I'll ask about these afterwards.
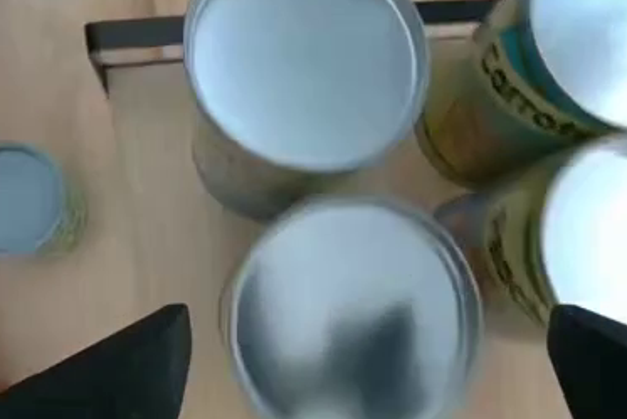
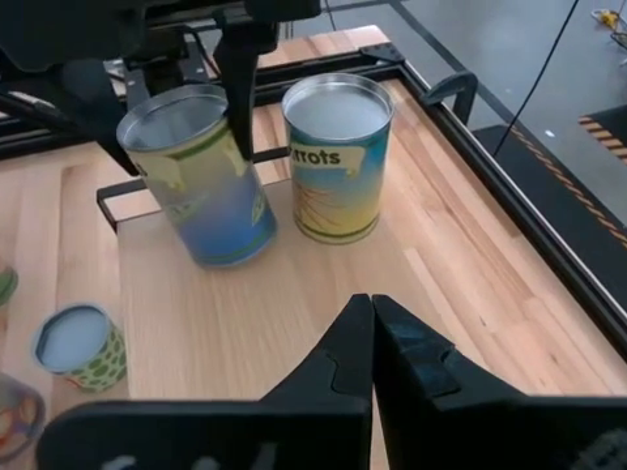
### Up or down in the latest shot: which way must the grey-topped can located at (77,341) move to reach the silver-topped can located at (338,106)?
up

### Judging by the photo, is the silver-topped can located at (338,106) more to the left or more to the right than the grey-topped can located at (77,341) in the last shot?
right

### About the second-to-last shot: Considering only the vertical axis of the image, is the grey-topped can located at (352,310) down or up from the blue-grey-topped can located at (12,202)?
down

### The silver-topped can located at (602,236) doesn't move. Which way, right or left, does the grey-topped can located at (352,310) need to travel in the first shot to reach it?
right

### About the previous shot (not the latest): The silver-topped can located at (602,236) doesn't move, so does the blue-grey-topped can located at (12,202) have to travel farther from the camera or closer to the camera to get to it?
closer

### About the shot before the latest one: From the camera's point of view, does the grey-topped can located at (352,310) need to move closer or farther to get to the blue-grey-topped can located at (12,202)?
farther

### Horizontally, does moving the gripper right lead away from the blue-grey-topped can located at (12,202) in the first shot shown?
yes

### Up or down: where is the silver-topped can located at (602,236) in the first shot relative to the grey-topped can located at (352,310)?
up

